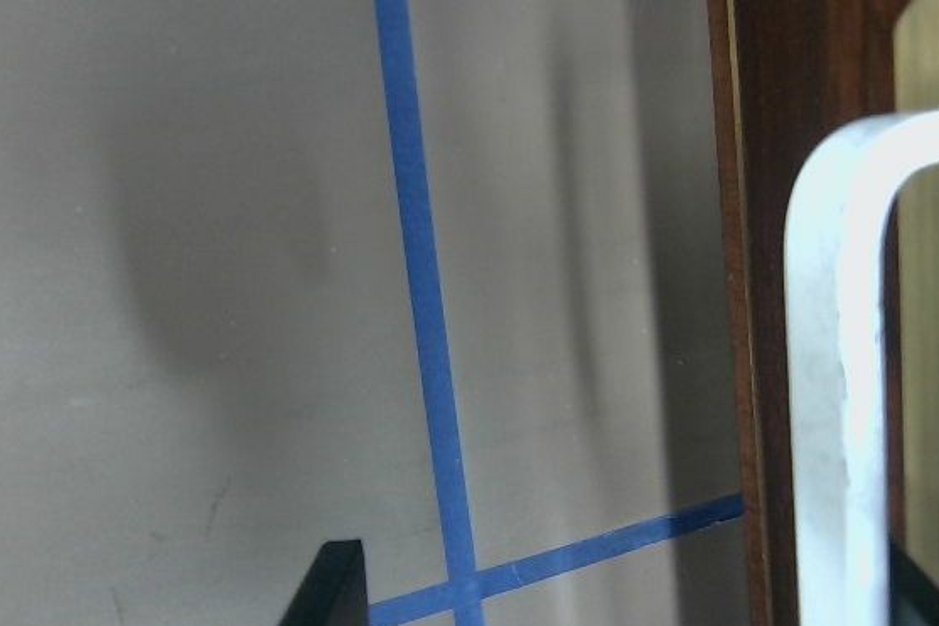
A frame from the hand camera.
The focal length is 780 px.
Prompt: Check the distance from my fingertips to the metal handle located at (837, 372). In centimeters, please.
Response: Straight-line range from the fingertips to the metal handle located at (837, 372): 6.4 centimeters.

